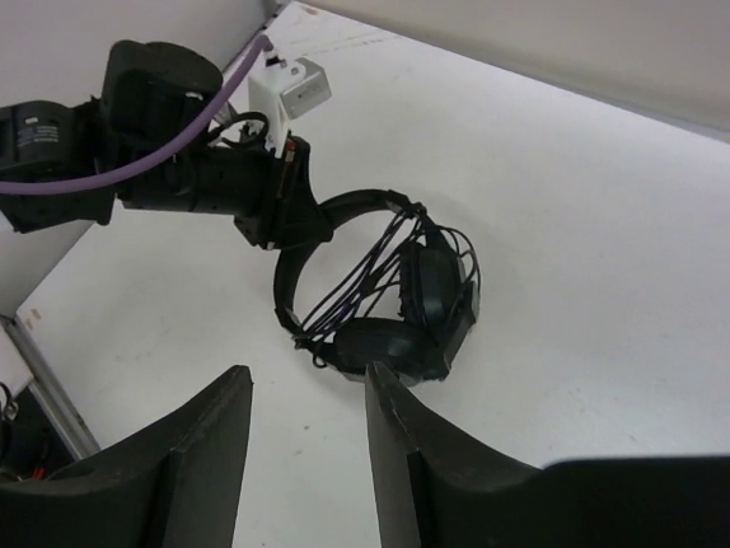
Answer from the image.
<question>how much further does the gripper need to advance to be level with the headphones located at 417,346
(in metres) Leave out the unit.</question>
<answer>0.145</answer>
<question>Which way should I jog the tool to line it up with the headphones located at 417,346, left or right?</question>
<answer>right</answer>
